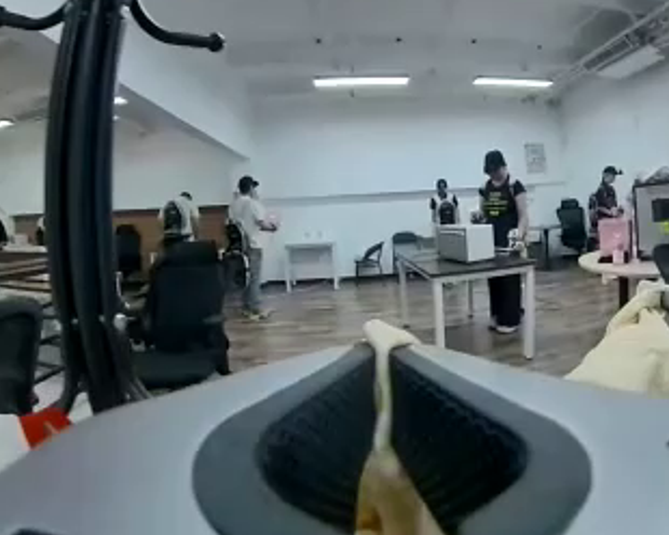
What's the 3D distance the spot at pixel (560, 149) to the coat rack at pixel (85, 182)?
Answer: 6.49 m
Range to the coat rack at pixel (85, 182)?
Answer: 0.20 m
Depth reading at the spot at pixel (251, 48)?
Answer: 3.61 m
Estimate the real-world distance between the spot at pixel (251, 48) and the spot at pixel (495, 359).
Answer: 4.45 m
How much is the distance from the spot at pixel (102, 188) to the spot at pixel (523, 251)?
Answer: 2.77 m
